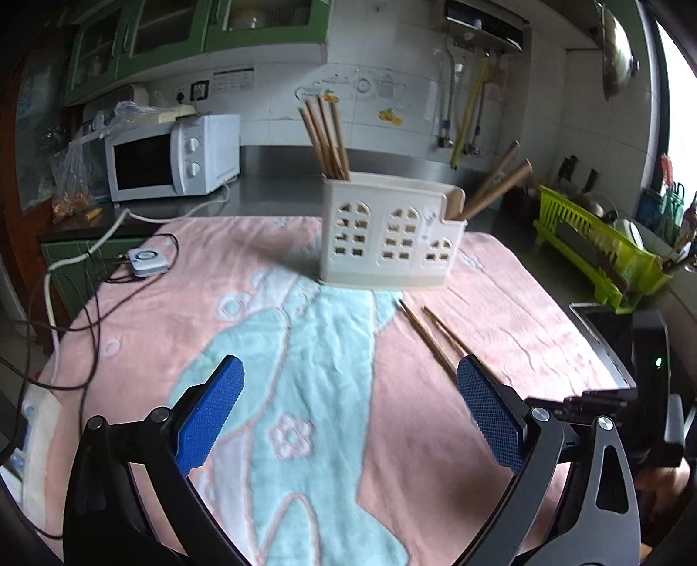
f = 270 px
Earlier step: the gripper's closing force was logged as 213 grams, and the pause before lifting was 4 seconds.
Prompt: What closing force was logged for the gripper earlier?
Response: 213 grams

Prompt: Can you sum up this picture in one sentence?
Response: A gripper is held over a kitchen table covered with a pink and light blue cloth, where two chopsticks lie near a white holder with more utensils in it.

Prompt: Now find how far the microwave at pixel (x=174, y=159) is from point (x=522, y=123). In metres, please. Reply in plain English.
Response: Around 1.251 m.

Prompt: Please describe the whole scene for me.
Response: This is a kitchen with white tiled walls, green cabinets and a dark counter running behind a cloth-covered table. A white utensil holder stands on the table with chopsticks in it and two more lying on the cloth, while a bright green dish rack sits to the right. The two blue-padded jaws of a gripper reach in from the bottom.

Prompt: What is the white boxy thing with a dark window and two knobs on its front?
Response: It is a microwave.

